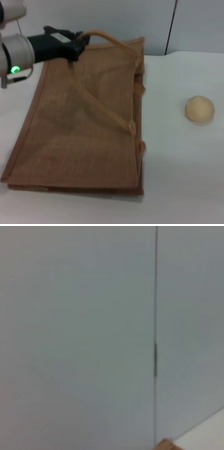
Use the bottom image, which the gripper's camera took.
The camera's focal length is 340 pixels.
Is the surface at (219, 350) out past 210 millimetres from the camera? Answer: Yes.
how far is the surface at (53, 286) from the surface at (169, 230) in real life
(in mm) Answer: 165 millimetres.
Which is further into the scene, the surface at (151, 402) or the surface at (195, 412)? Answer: The surface at (195, 412).
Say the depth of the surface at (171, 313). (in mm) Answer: 425 millimetres.
